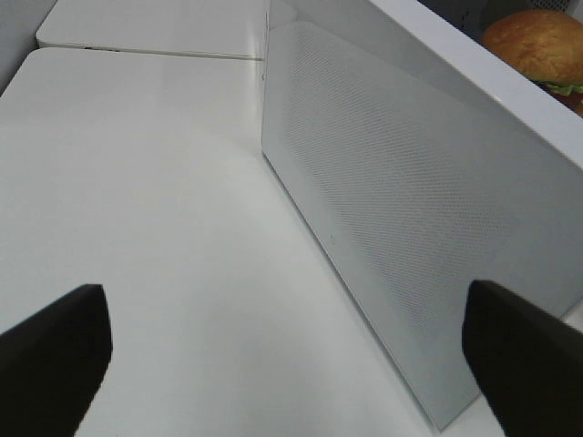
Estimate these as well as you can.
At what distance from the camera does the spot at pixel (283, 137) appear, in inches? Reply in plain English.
The spot at pixel (283, 137) is at a depth of 18.2 in.
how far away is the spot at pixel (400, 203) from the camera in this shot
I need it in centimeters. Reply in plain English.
From where the picture was taken, the spot at pixel (400, 203) is about 30.0 cm away.
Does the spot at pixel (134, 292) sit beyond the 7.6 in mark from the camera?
yes
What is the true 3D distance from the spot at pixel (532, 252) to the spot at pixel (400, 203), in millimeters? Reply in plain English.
The spot at pixel (532, 252) and the spot at pixel (400, 203) sit about 100 mm from each other.
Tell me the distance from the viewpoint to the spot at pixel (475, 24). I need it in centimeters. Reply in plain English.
The distance between the lens and the spot at pixel (475, 24) is 65.6 cm.
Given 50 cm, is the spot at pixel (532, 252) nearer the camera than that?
yes
